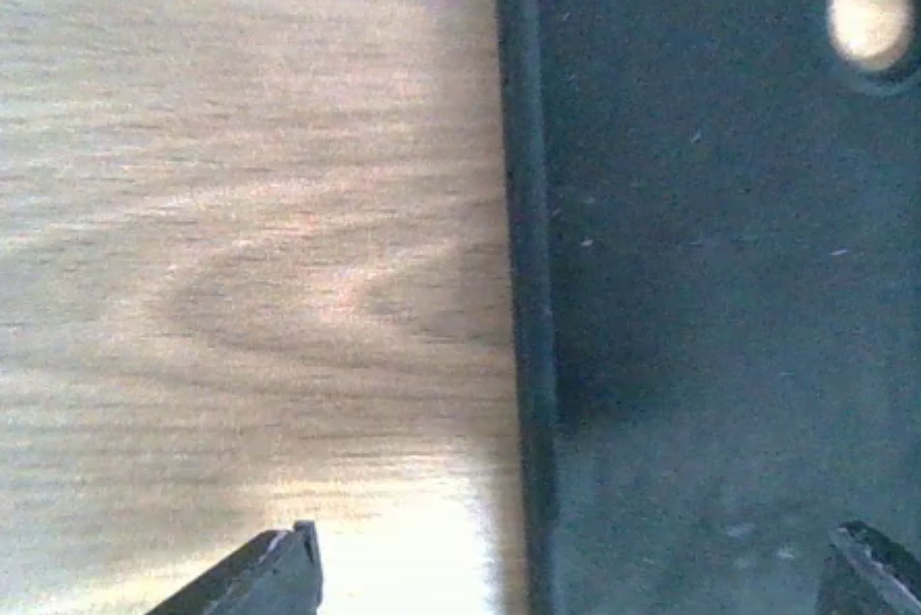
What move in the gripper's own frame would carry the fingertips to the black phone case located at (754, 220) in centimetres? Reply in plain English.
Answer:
To land the fingertips on the black phone case located at (754, 220), translate the gripper 2.8 cm right, 2.9 cm up and 4.2 cm forward.
